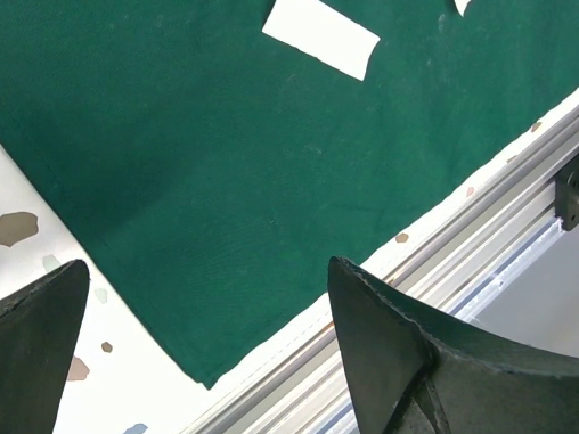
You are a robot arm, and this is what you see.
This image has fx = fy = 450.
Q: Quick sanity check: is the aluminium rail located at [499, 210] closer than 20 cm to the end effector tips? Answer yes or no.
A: no
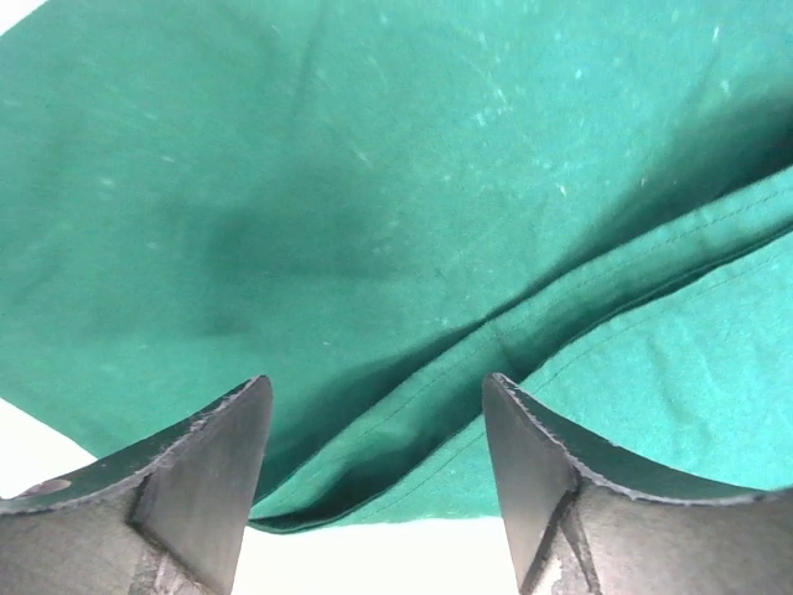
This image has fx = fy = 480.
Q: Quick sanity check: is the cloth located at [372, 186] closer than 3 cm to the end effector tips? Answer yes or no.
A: no
